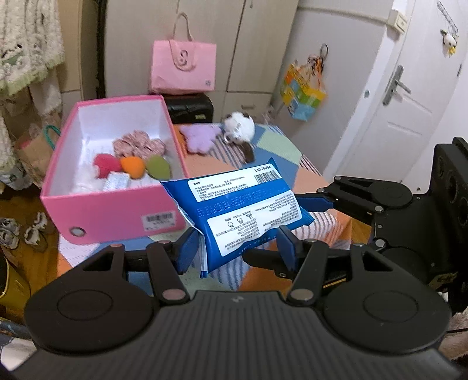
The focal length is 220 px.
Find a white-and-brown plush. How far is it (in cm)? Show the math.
Pixel: (240, 127)
Opposite edges: (223, 137), (253, 137)
Span in the image = 253 − 223 = 30 px
True span ≈ 7.4 cm
Depth = focal length × true span ÷ span in the image = 220 × 7.4 ÷ 30 = 54.3 cm
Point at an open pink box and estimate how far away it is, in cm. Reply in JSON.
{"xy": [117, 210], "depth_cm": 24.8}
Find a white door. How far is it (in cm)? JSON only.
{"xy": [404, 117], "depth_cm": 91.8}
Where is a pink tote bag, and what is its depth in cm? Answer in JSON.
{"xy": [181, 67], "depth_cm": 91.9}
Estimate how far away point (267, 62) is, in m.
1.196
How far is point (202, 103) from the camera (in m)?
1.017
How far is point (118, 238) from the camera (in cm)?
29.1
